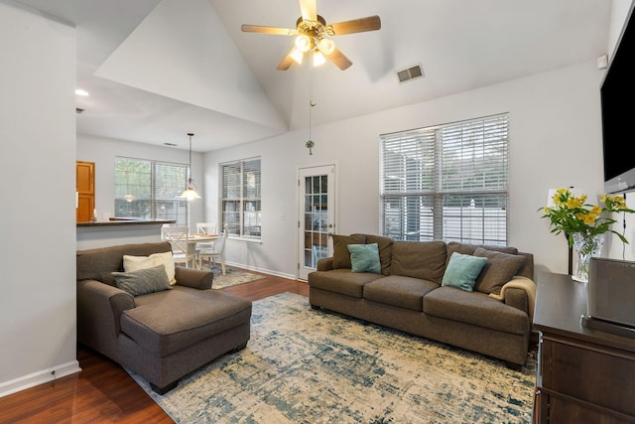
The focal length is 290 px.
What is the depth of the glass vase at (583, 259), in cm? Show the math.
Opposite edges: (588, 237), (586, 282)
Physical size ≈ 27.7 cm
Size in the image = √((588 - 586)² + (282 - 237)²) = 45 px
Depth = focal length × physical size / size in the image = 290 × 27.7 / 45 = 178.5 cm
